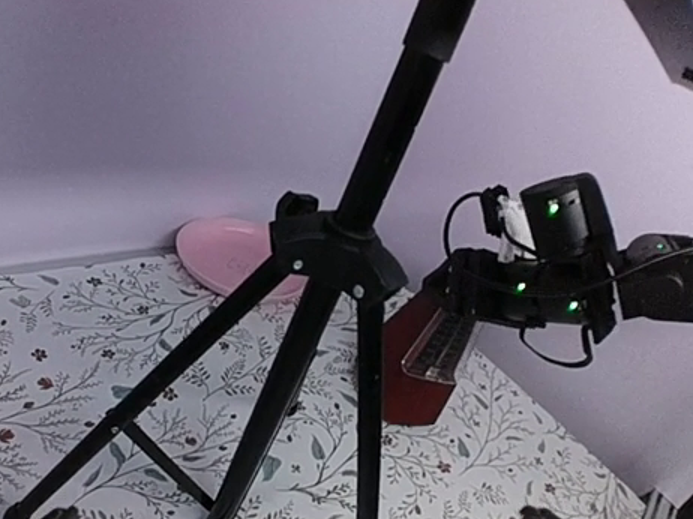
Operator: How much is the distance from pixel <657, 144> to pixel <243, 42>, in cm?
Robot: 58.5
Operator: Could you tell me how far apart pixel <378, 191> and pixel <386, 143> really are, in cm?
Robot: 2.3
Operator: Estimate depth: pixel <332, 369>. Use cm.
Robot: 62.1
